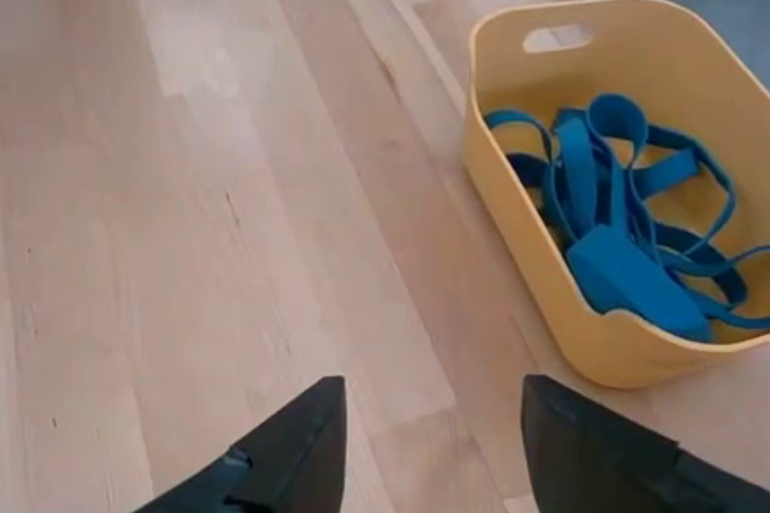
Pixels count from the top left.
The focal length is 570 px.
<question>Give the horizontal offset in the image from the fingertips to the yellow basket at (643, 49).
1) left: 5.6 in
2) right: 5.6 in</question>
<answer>2</answer>
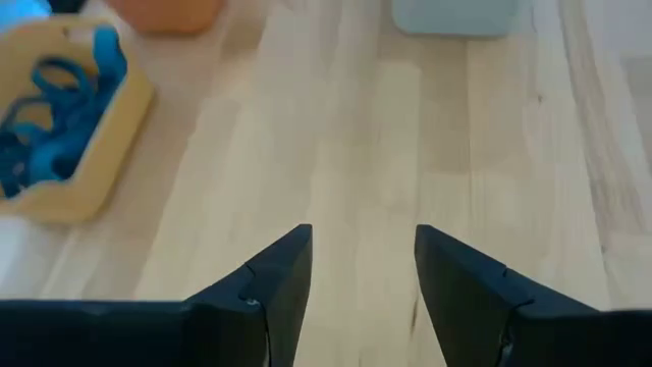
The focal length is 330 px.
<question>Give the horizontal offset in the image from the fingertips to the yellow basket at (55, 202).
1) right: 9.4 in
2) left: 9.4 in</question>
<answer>2</answer>
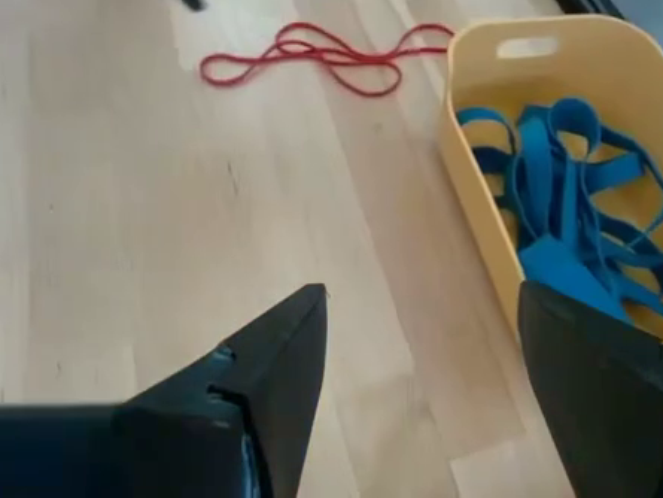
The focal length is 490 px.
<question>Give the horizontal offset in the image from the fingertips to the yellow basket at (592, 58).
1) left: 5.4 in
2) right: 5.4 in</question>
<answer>2</answer>
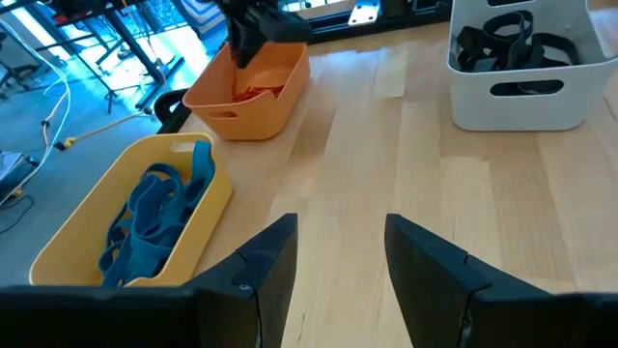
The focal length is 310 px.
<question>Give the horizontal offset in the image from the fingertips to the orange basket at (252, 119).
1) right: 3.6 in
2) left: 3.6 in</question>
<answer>2</answer>
